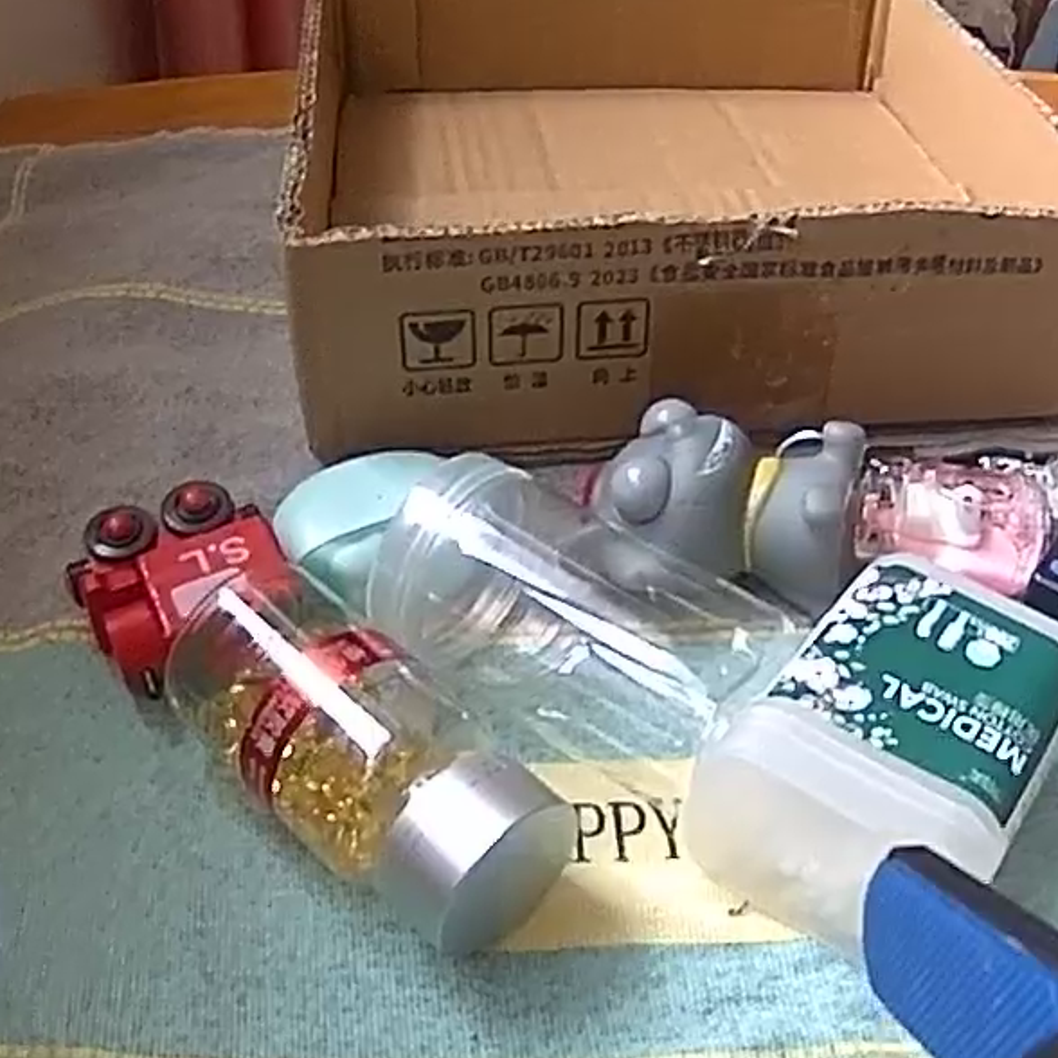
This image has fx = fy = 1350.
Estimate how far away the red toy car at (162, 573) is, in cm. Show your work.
True size ≈ 5.2 cm
Edges: (90, 636), (241, 506)
Apparent size = √((241 - 90)² + (636 - 506)²) = 199 px
Depth = focal length × true size / apparent size = 1350 × 5.2 / 199 = 35.3 cm
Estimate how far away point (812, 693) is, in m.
0.272
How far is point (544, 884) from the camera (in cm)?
27.6
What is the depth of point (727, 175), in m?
0.499
